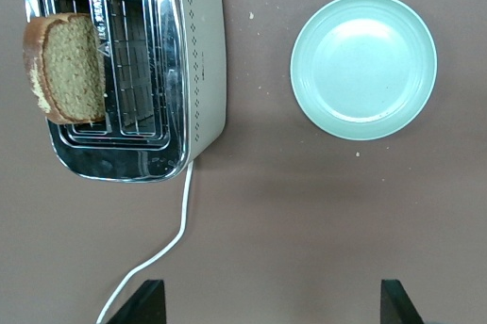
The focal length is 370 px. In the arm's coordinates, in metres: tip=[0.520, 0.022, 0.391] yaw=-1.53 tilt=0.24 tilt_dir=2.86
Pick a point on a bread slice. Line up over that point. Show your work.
Bread slice: pixel (62, 57)
Spot straight below the gripper: (309, 111)
Error right in the picture ~ -0.219 m
Error up in the picture ~ 0.091 m
Picture right, in the arm's axes = (cos(yaw), sin(yaw)) = (cos(-1.53), sin(-1.53)) = (0.041, -0.999)
Picture up, in the arm's axes = (-sin(yaw), cos(yaw)) = (0.999, 0.041)
Move = error right * picture right + error up * picture up = -0.219 * (0.041, -0.999) + 0.091 * (0.999, 0.041) = (0.082, 0.223) m
Target = tip + move = (0.520, 0.022) + (0.082, 0.223) = (0.602, 0.245) m
Length of the move = sqrt(0.082**2 + 0.223**2) = 0.238 m
Lined up to begin with (within 0.02 m)? 0.238 >= 0.02, so no
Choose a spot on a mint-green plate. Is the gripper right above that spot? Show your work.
Mint-green plate: pixel (364, 59)
Spot straight below the gripper: (309, 111)
Error right in the picture ~ 0.076 m
Error up in the picture ~ 0.071 m
Picture right, in the arm's axes = (cos(yaw), sin(yaw)) = (cos(-1.53), sin(-1.53)) = (0.041, -0.999)
Picture up, in the arm's axes = (-sin(yaw), cos(yaw)) = (0.999, 0.041)
Move = error right * picture right + error up * picture up = 0.076 * (0.041, -0.999) + 0.071 * (0.999, 0.041) = (0.074, -0.073) m
Target = tip + move = (0.520, 0.022) + (0.074, -0.073) = (0.594, -0.051) m
Length of the move = sqrt(0.074**2 + (-0.073)**2) = 0.104 m
Lined up (within 0.02 m)? 0.104 >= 0.02, so no
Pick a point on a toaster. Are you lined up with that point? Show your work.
Toaster: pixel (153, 4)
Spot straight below the gripper: (309, 111)
Error right in the picture ~ -0.139 m
Error up in the picture ~ 0.137 m
Picture right, in the arm's axes = (cos(yaw), sin(yaw)) = (cos(-1.53), sin(-1.53)) = (0.041, -0.999)
Picture up, in the arm's axes = (-sin(yaw), cos(yaw)) = (0.999, 0.041)
Move = error right * picture right + error up * picture up = -0.139 * (0.041, -0.999) + 0.137 * (0.999, 0.041) = (0.131, 0.144) m
Target = tip + move = (0.520, 0.022) + (0.131, 0.144) = (0.651, 0.166) m
Length of the move = sqrt(0.131**2 + 0.144**2) = 0.195 m
Lined up (within 0.02 m)? 0.195 >= 0.02, so no
